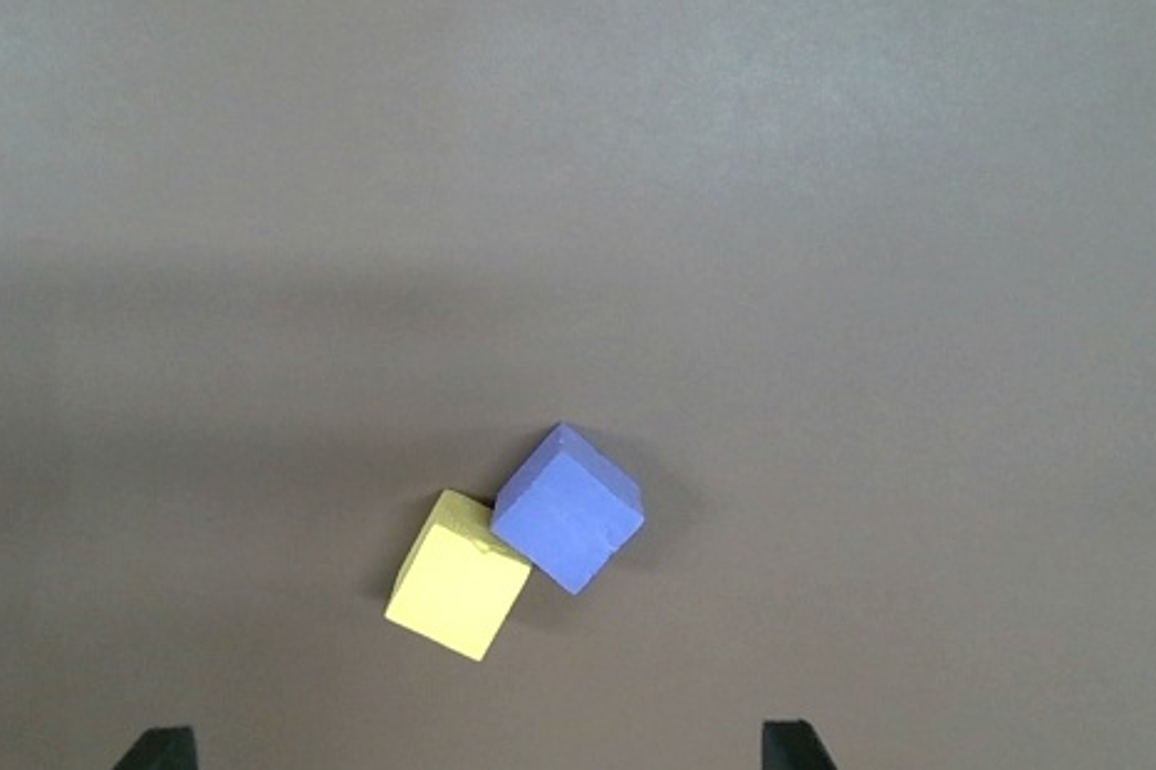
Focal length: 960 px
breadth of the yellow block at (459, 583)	2.4 in
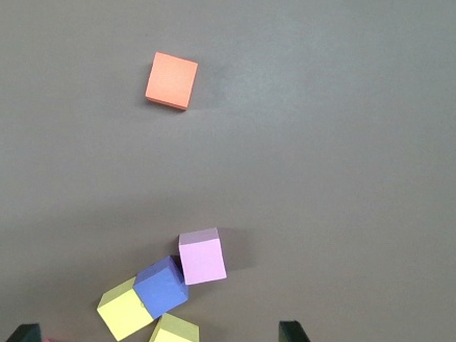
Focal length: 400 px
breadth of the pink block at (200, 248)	2.2 in
